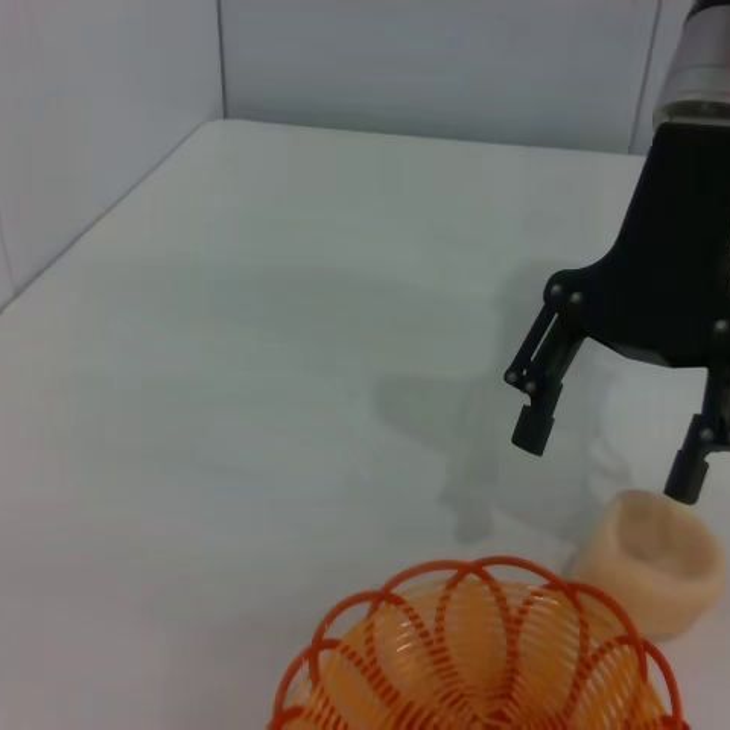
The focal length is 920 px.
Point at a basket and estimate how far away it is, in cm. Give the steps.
Position in the image: (449, 647)
Edge pixels: (312, 643), (648, 643)
Apparent size = 648 − 312 = 336 px
True size ≈ 11.8 cm
Depth = focal length × true size / apparent size = 920 × 11.8 / 336 = 32.3 cm
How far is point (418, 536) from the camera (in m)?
0.432
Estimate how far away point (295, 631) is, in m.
0.385
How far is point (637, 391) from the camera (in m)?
0.531
